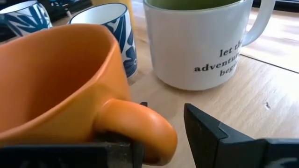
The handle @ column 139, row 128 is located 0.053 m from the end effector's fingertips.
